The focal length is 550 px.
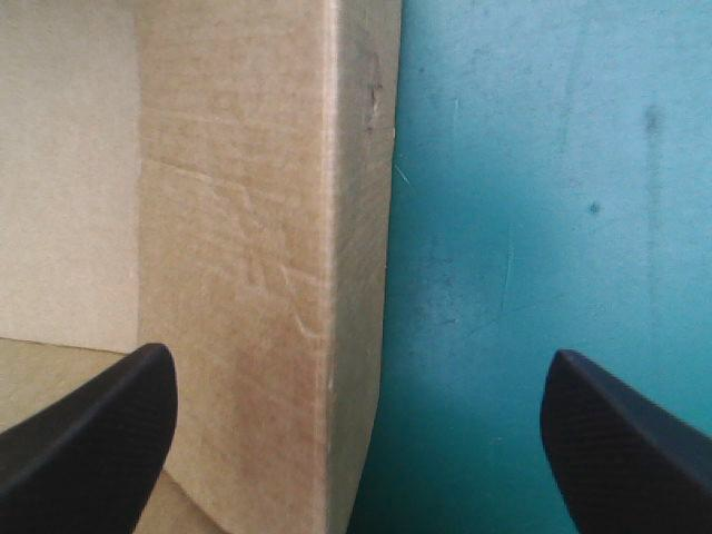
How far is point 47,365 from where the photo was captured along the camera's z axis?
27.3 centimetres

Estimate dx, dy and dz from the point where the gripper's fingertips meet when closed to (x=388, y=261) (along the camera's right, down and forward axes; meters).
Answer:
(0.013, -0.023, 0.115)

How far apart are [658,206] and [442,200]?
0.08 meters

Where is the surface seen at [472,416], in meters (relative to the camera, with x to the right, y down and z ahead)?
(0.051, 0.077, 0.241)

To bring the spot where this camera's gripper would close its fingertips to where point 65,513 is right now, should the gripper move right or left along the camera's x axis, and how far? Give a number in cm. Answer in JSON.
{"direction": "left", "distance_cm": 4.3}

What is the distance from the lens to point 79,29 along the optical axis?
0.25 m

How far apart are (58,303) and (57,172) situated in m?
0.07

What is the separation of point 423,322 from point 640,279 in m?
0.09

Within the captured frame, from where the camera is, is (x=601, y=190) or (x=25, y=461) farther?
(x=601, y=190)

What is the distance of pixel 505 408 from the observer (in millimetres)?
237

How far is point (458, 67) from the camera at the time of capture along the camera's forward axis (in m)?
0.22

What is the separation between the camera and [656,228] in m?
0.21

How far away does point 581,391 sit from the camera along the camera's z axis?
4.10 inches

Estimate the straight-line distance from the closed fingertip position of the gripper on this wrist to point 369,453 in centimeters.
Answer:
14.7

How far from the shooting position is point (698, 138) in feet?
0.67

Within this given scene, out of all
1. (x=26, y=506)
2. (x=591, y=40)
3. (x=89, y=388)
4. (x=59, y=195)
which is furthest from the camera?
(x=59, y=195)

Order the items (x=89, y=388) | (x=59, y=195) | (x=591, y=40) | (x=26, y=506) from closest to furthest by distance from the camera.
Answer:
(x=26, y=506) → (x=89, y=388) → (x=591, y=40) → (x=59, y=195)

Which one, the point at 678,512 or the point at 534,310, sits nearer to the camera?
the point at 678,512

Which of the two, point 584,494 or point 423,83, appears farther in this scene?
point 423,83

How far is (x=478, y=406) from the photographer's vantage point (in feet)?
0.78

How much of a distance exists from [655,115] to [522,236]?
6.5 centimetres

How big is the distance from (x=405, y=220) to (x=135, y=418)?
0.15 meters

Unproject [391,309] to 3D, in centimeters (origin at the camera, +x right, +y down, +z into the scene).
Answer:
(1.6, 3.0, 24.0)

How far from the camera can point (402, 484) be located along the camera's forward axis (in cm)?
25.3

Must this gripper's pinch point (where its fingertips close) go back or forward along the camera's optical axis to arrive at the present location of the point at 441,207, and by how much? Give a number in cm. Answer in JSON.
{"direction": "forward", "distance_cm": 10.6}

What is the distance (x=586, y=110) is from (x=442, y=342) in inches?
4.31

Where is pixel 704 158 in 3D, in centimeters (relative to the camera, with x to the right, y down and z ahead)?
(12.9, -3.1, 20.5)
